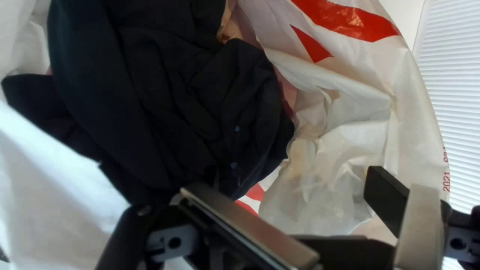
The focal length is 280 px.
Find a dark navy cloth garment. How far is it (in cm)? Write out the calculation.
Pixel: (157, 99)
Endpoints: (8, 101), (281, 101)
Apparent size = 281 - 8 = 273 px
Actual size: about 20.7 cm
Depth = focal length * actual size / apparent size = 280 * 20.7 / 273 = 21.2 cm
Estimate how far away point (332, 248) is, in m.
0.09
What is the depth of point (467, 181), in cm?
32.5
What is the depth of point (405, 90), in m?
0.20
